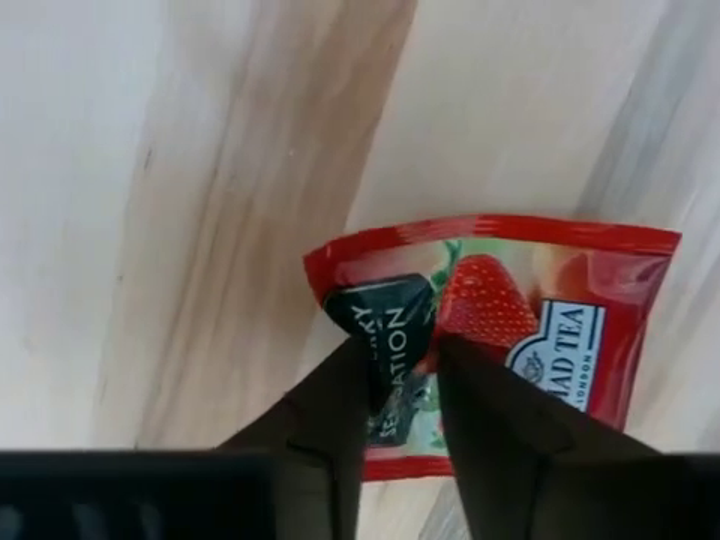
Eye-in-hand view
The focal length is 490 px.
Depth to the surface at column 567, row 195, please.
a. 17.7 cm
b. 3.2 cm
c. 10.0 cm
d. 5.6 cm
c
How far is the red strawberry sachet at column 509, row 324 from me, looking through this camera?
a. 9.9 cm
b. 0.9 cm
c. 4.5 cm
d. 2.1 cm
a
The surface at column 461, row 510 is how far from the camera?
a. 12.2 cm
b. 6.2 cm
a
